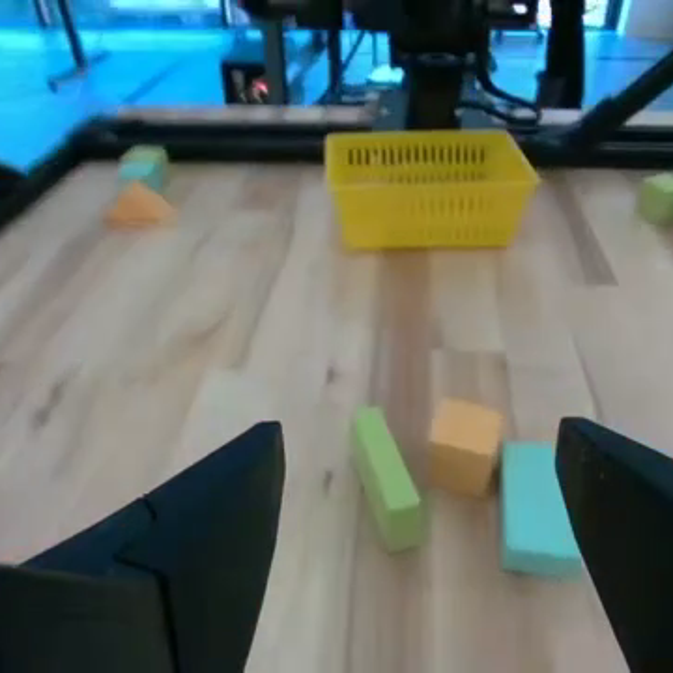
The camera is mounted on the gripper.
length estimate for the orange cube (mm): 41
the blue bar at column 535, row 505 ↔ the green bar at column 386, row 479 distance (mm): 65
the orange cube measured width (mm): 29
